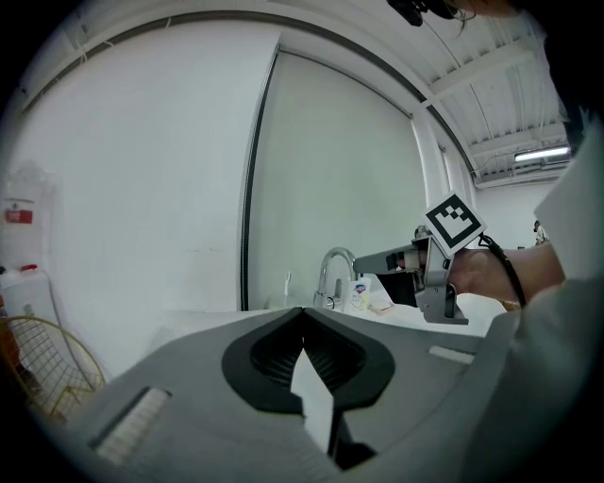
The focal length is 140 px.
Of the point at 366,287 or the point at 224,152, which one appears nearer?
the point at 224,152

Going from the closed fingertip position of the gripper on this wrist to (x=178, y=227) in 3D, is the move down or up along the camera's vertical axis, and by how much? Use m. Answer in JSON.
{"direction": "up", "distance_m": 0.091}

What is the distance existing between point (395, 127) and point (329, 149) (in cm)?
95.5

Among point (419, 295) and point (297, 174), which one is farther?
point (297, 174)

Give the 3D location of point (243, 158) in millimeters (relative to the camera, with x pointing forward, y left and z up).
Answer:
(393, 186, 258)

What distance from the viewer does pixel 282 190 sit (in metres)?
0.60

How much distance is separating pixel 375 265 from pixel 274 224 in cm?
46.7

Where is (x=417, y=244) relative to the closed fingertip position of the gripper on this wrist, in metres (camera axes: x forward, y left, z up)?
(0.047, -0.143, 0.048)

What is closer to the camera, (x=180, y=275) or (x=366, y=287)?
(x=180, y=275)

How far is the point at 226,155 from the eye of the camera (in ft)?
1.23

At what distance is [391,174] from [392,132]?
0.48 metres

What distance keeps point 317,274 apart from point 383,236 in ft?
1.68

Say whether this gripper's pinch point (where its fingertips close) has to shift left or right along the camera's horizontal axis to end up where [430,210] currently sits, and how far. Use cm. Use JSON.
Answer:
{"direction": "right", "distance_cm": 15.5}

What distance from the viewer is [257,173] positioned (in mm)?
562

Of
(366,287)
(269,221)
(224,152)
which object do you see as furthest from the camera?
(269,221)

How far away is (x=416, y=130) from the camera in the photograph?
1.10m

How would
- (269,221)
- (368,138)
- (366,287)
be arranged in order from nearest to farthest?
(366,287)
(269,221)
(368,138)

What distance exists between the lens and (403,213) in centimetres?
92.3

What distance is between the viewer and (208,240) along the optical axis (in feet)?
1.19

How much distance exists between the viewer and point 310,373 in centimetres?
29.9

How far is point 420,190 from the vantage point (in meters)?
1.06

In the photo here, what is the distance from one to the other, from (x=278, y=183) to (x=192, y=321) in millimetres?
601

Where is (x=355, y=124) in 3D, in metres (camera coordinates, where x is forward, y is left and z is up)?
(0.775, -0.359, 0.788)

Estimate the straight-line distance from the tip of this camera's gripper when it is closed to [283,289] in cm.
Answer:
52.2

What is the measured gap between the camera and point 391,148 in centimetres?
90.8

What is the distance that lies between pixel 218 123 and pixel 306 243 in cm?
58.2

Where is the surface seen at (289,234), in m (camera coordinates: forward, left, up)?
(0.611, 0.056, 0.028)
